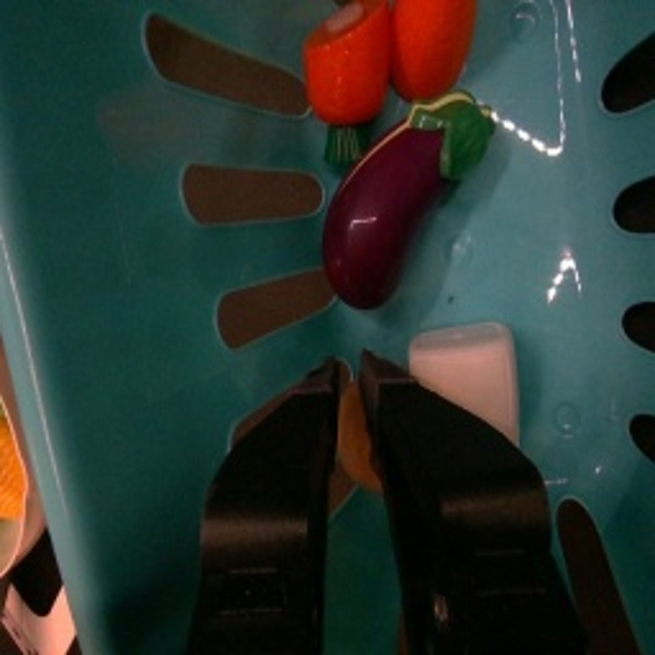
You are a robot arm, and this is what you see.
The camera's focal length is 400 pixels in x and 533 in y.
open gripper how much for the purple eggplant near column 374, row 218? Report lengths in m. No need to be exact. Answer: Around 0.03 meters, I'd say.
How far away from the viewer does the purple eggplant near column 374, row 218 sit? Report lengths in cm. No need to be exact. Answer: Roughly 15 centimeters from the viewpoint.
